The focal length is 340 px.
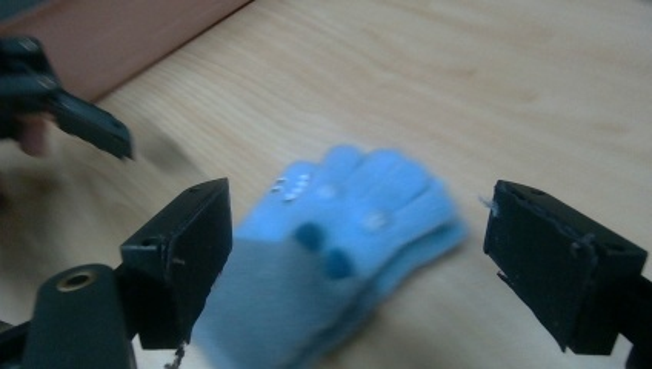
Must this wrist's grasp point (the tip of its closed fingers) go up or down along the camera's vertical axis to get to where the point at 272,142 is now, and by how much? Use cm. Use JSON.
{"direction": "up", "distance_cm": 3.4}

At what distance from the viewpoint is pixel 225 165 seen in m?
0.214

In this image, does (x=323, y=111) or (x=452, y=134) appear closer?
(x=452, y=134)

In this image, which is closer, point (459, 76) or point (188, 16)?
point (459, 76)

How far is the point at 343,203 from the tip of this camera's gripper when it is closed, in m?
0.054

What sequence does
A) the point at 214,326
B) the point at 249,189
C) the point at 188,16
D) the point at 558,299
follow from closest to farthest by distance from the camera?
the point at 558,299, the point at 214,326, the point at 249,189, the point at 188,16

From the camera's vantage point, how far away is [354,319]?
0.476ft

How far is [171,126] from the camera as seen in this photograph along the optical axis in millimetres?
241

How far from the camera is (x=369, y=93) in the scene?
233 mm

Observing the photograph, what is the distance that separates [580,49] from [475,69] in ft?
0.242

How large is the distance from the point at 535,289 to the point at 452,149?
0.131 metres

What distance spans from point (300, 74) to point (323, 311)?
0.586 ft

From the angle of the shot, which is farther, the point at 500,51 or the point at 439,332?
the point at 500,51

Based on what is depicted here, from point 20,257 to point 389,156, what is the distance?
223mm

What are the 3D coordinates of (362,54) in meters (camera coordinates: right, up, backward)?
(0.028, 0.100, -0.258)

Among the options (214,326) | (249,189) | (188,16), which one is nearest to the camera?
(214,326)

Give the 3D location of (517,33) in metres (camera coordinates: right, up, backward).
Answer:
(0.145, 0.114, -0.250)

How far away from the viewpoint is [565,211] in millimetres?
75

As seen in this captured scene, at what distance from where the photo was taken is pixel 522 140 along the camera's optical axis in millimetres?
195

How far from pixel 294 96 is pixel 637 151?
0.680 feet

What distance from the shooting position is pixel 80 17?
22.7 centimetres

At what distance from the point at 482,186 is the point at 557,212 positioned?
0.113 metres

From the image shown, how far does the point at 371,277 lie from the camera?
143 millimetres

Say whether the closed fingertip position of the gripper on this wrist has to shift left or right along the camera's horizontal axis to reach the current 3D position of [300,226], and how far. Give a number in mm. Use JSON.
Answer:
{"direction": "left", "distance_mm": 21}

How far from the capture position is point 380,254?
0.148 metres

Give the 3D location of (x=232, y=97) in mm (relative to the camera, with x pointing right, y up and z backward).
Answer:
(-69, 65, -250)

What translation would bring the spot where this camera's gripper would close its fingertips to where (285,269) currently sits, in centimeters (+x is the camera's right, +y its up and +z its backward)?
(-2.7, -3.2, -3.8)
